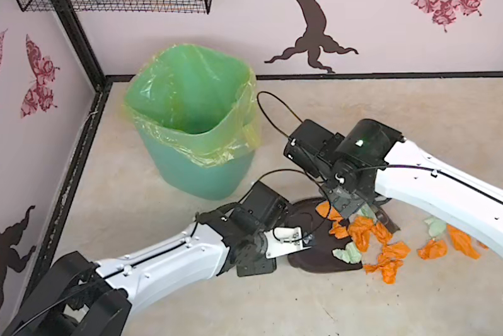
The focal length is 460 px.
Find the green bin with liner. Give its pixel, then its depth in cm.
(194, 110), 107.5 cm
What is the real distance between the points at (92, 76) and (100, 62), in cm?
4.3
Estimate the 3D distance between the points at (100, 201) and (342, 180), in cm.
66.3
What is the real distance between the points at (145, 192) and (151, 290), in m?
0.540
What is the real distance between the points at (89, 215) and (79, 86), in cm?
38.1
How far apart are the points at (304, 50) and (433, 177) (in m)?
0.755
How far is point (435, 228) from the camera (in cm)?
94.8
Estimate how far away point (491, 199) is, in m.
0.493
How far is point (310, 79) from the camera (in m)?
1.244
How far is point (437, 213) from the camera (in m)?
0.525
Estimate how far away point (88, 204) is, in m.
0.993
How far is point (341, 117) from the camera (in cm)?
115.5
